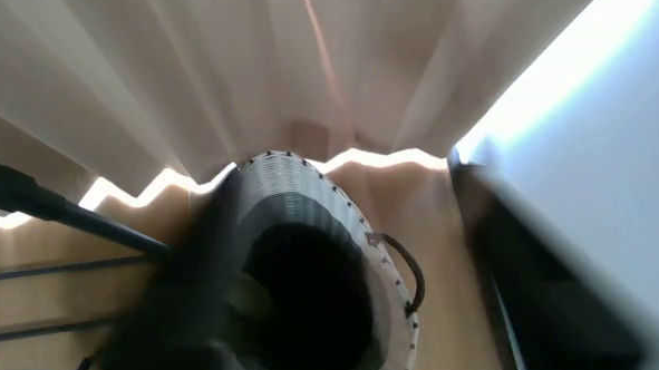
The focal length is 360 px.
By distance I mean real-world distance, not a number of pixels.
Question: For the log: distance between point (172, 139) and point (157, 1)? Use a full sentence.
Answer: In the real scene, point (172, 139) and point (157, 1) are separated by 0.386 m, point to point.

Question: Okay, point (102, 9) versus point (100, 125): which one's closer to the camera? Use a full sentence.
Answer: Of point (102, 9) and point (100, 125), the camera is closer to point (102, 9).

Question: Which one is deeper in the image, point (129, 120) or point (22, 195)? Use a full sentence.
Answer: Between point (22, 195) and point (129, 120), the greater distance from the camera belongs to point (129, 120).

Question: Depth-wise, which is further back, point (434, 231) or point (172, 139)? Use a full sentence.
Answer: Of point (434, 231) and point (172, 139), the one sitting further away is point (434, 231).

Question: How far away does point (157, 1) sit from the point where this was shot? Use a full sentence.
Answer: In this image, the depth of point (157, 1) is roughly 0.473 m.

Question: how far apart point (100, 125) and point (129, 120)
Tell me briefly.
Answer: As the crow flies, point (100, 125) to point (129, 120) is 0.052 m.

